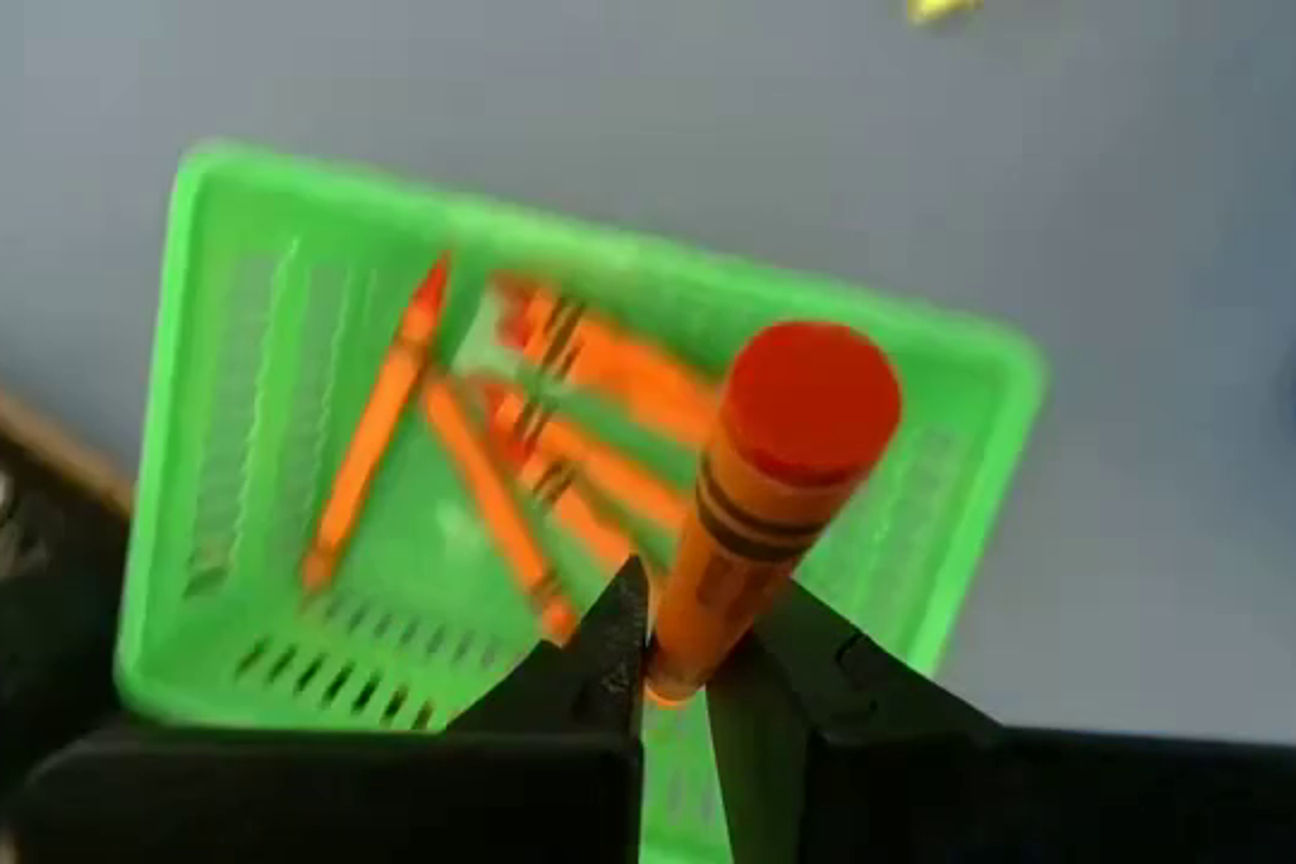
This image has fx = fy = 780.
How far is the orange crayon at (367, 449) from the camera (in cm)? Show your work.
Real size ≈ 9.0 cm
Edges: (308, 586), (448, 265)
Apparent size = √((448 - 308)² + (586 - 265)²) = 350 px
Depth = focal length × real size / apparent size = 780 × 9.0 / 350 = 20.1 cm
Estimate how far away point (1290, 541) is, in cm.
17.7
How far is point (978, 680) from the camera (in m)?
0.196
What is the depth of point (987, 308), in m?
0.178
